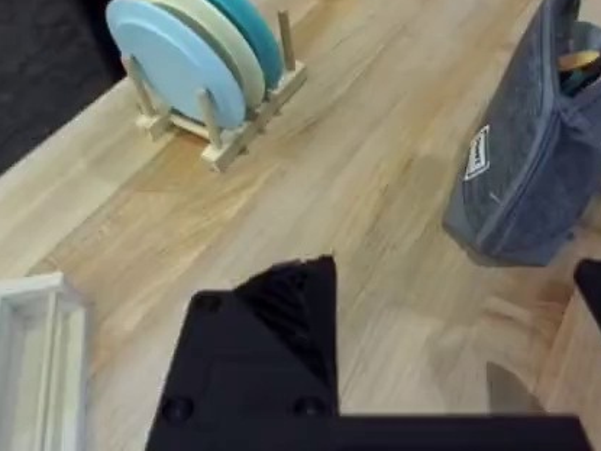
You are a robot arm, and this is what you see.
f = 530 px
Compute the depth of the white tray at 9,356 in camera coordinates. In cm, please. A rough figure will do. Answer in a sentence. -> The photo places the white tray at 9,356 at a depth of 31 cm.
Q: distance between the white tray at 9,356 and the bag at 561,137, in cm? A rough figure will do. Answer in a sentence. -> The white tray at 9,356 and the bag at 561,137 sit about 34 cm from each other.
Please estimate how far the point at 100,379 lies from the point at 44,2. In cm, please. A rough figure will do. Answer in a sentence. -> Measured in 3D, the distance from the point at 100,379 to the point at 44,2 is 225 cm.
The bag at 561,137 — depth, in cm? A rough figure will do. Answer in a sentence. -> Looking through the camera, the bag at 561,137 is about 30 cm away.
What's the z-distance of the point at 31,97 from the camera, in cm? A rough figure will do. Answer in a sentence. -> In camera coordinates, the point at 31,97 has a depth of 183 cm.
